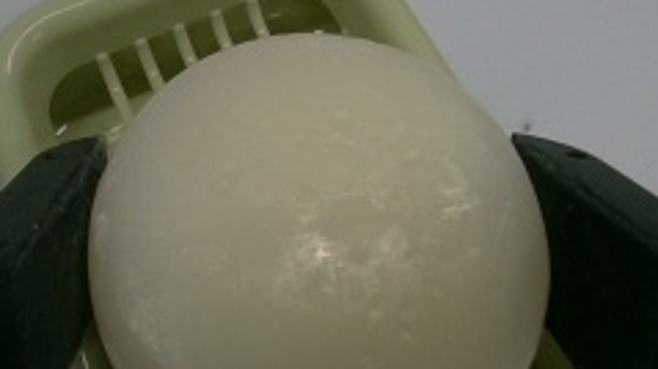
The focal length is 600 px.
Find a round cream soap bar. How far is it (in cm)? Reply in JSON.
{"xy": [320, 257], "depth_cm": 7.1}
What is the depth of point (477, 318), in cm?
7.3
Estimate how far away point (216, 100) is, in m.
0.083
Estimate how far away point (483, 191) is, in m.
0.077
